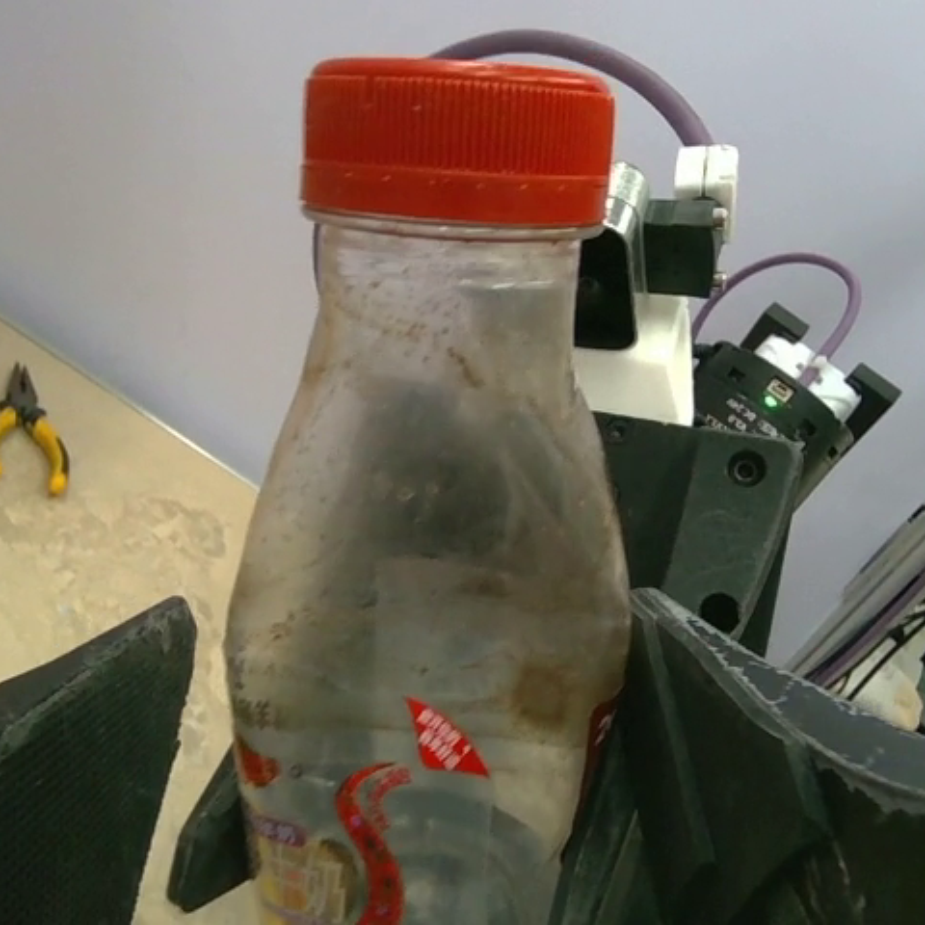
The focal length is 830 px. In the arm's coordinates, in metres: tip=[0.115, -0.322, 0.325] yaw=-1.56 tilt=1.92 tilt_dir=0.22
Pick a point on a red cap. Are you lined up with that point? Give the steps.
Red cap: at (465, 143)
Where the gripper would land, going straight down: below the image
Error right in the image ≈ -0.031 m
Error up in the image ≈ -0.034 m (measured parallel to the ground, though from here the point appears above the landing spot)
Image right, in the arm's axes = (cos(yaw), sin(yaw)) = (cos(-1.56), sin(-1.56)) = (0.011, -1.000)
Image up, in the arm's axes = (-sin(yaw), cos(yaw)) = (1.000, 0.011)
Move = error right × image right + error up × image up = -0.031 × (0.011, -1.000) + (-0.034) × (1.000, 0.011) = (-0.034, 0.031) m
Goal = tip + move = (0.115, -0.322) + (-0.034, 0.031) = (0.081, -0.291) m
Length of the move = √((-0.034)² + 0.031²) = 0.046 m
Lined up (within 0.02 m)? 0.046 ≥ 0.02, so no
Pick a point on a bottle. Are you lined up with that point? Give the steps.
Bottle: at (424, 644)
Where the gripper would land, going straight down: below the image
Error right in the image ≈ -0.007 m
Error up in the image ≈ -0.041 m (measured parallel to the ground, though from here the point appears above the landing spot)
Image right, in the arm's axes = (cos(yaw), sin(yaw)) = (cos(-1.56), sin(-1.56)) = (0.011, -1.000)
Image up, in the arm's axes = (-sin(yaw), cos(yaw)) = (1.000, 0.011)
Move = error right × image right + error up × image up = -0.007 × (0.011, -1.000) + (-0.041) × (1.000, 0.011) = (-0.041, 0.007) m
Goal = tip + move = (0.115, -0.322) + (-0.041, 0.007) = (0.074, -0.315) m
Length of the move = √((-0.041)² + 0.007²) = 0.042 m
Lined up (within 0.02 m)? 0.042 ≥ 0.02, so no
